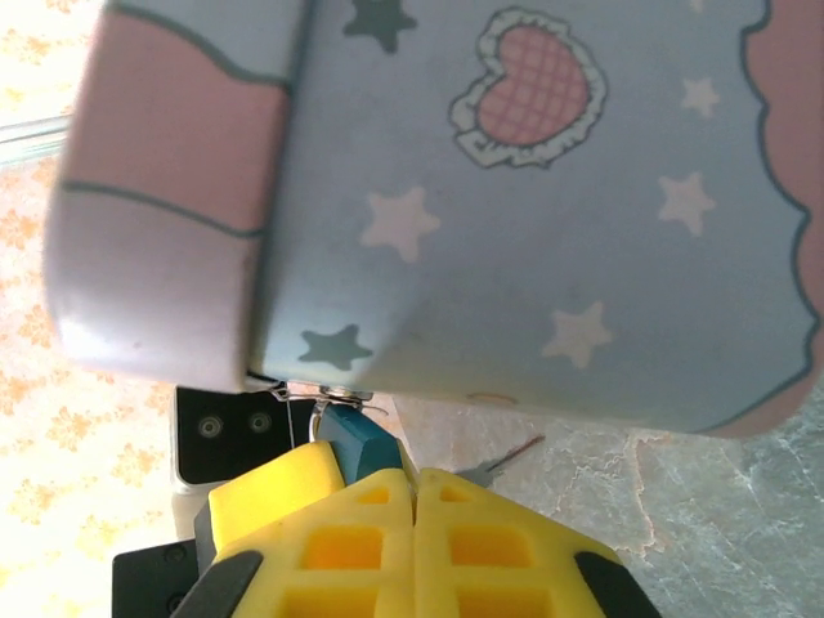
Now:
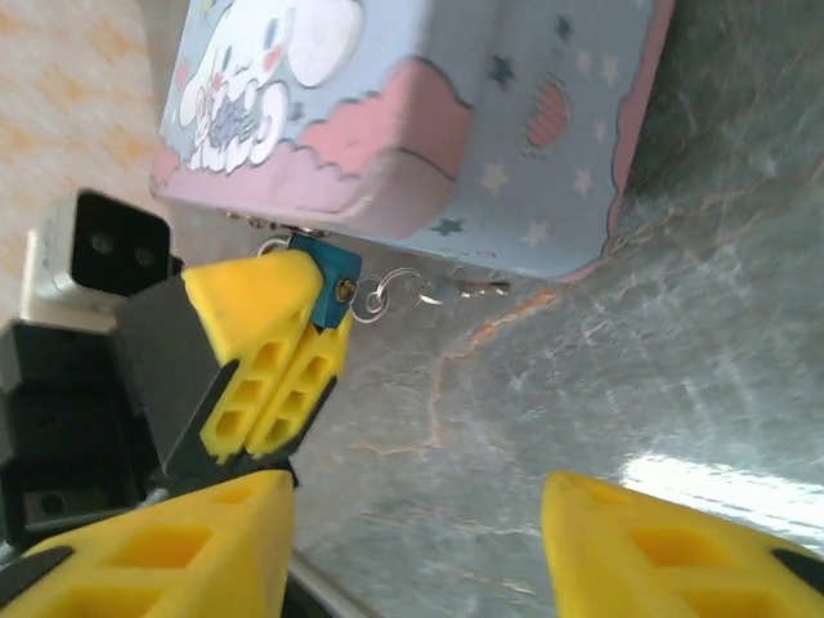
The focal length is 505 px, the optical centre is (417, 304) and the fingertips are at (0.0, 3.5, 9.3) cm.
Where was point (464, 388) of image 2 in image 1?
[672, 480]
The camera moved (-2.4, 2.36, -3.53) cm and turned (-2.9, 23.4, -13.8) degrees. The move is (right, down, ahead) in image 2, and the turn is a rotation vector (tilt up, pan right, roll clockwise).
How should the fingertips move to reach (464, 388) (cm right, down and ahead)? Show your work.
Same point in image 1: (672, 480)
Lens distortion: small
Without the rotation = (672, 480) rotated by (2.9, -23.4, 13.8) degrees = (407, 463)
Shift in y = 463 - 388 = 75 px
Pixels from centre = 463 - 304 = 159 px
Depth = (focal length * move down - pixels from centre * move ahead) / shift = (505 * 2.36 - 159 * (-3.53)) / 75 = (1191.8 - (-561.27)) / 75 = 1753.07 / 75 = 23.4 cm
Right of the camera = (x - centre x) * depth / focal length = (464 - 417) * 23.4 / 505 = 2.2 cm
Down from the camera = (y - centre y) * depth / focal length = (388 - 304) * 23.4 / 505 = 3.9 cm
From the fingertips = (right, down, depth) - fingertips = (2.2, 3.9, 23.4) - (0.0, 3.5, 9.3) = (2.2, 0.4, 14.1) cm
Is that point where the fingertips would close? no
